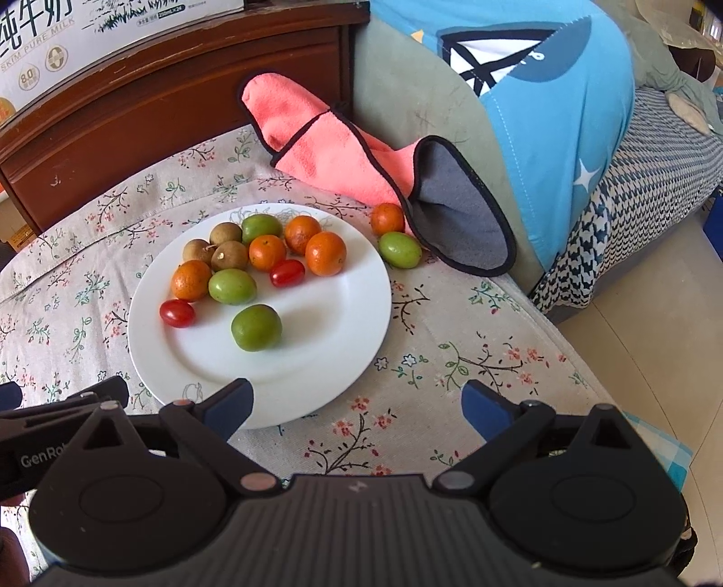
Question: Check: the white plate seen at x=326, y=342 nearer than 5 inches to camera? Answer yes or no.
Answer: No

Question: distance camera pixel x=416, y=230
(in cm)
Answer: About 26.9 centimetres from the camera.

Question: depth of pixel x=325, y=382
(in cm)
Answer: I'd estimate 20.3 centimetres.

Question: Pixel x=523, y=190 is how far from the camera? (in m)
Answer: The camera is 0.223 metres from pixel x=523, y=190.

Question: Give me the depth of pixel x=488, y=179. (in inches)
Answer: Pixel x=488, y=179 sits about 10.0 inches away.

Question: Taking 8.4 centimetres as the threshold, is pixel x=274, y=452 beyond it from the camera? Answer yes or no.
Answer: Yes

